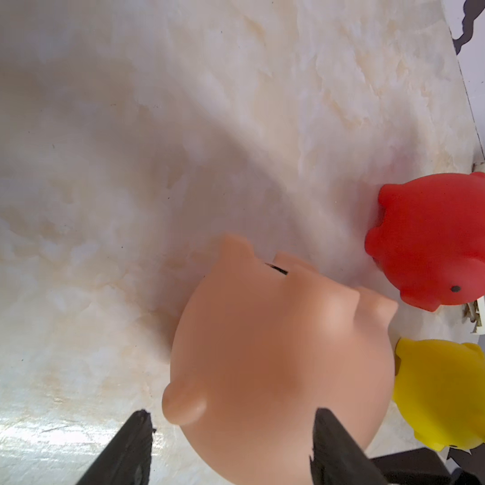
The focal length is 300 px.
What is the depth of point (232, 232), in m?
0.197
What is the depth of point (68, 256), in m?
0.139
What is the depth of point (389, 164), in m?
0.314
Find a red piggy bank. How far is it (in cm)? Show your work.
Location: (439, 244)
Opposite edges: (433, 174), (445, 304)
Size in pixels = √((445 − 433)² + (304 − 174)²) = 131 px
Real size ≈ 10.9 cm
Distance from the camera = focal length × real size / size in pixels = 300 × 10.9 / 131 = 25.0 cm
